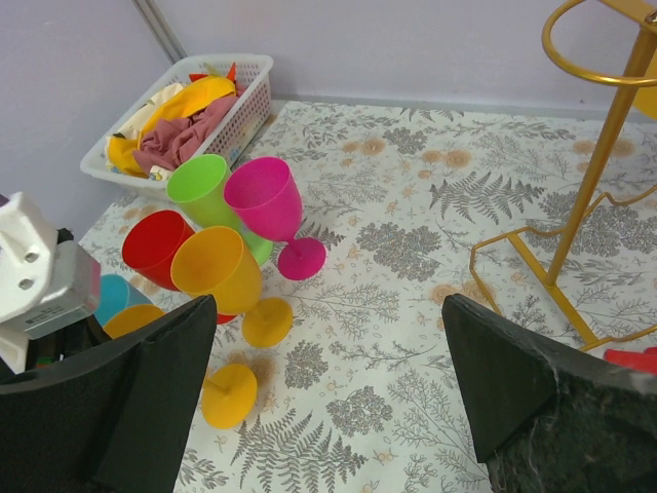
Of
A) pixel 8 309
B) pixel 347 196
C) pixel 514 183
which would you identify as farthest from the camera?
pixel 347 196

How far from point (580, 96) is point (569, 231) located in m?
0.397

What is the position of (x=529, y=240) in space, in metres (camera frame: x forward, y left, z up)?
(0.515, -0.254, 0.013)

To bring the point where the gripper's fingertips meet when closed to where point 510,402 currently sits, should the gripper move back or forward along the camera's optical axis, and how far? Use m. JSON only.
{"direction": "back", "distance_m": 0.054}

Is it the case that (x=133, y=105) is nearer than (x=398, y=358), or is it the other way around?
(x=398, y=358)

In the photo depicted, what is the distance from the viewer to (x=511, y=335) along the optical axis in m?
0.100

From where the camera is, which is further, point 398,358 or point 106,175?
point 106,175

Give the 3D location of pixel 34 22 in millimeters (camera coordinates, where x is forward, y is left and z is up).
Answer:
(684, 511, 393)

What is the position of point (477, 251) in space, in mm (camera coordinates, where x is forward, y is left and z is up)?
(528, -192, 0)

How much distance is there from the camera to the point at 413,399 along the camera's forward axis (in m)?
0.445

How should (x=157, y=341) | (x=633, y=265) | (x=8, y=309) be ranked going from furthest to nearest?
(x=633, y=265) → (x=8, y=309) → (x=157, y=341)

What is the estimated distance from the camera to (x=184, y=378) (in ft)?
0.386

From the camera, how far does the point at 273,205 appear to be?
1.480ft

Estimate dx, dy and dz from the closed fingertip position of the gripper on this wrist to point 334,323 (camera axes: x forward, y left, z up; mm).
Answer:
(376, -3, -75)

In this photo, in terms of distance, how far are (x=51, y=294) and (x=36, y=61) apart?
0.714 metres

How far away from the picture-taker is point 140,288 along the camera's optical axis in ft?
2.156

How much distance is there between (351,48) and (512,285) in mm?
503

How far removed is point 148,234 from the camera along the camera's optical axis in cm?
49.5

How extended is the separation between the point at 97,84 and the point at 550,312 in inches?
35.02

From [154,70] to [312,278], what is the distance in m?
0.660

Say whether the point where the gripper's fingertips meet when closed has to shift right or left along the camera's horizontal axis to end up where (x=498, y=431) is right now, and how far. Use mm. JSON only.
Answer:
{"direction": "right", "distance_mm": 44}

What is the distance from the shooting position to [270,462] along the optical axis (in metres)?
0.448

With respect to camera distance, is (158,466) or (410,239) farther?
(410,239)

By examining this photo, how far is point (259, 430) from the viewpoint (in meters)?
0.472

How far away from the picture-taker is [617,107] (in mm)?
236

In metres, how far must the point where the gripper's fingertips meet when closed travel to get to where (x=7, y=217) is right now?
0.182
